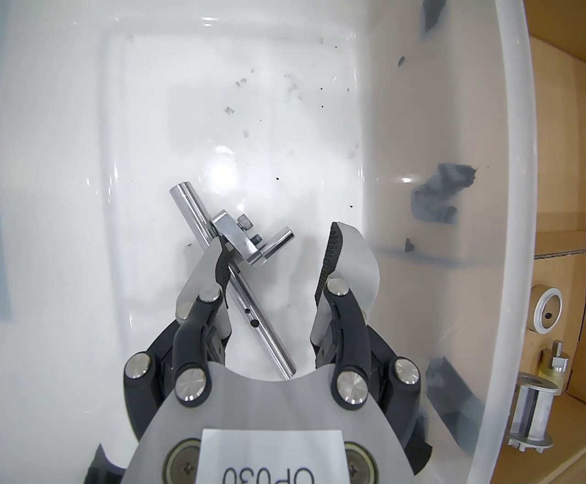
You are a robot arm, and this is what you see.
In camera coordinates, the point at [61, 62] has a depth of 0.123 meters.
Measured in 3D, the distance from the point at [330, 55] to the point at [363, 19] is 0.029 meters.
The depth of the point at [330, 55] is 0.148 meters.
The z-distance from the camera to the point at [198, 229] is 0.140 meters.
The point at [162, 77] lies at roughly 0.135 meters from the camera.
From the point at [311, 67] to the point at [61, 62] it is 0.154 meters.
The depth of the point at [124, 95] is 0.133 meters.
The point at [311, 67] is at a depth of 0.147 meters.
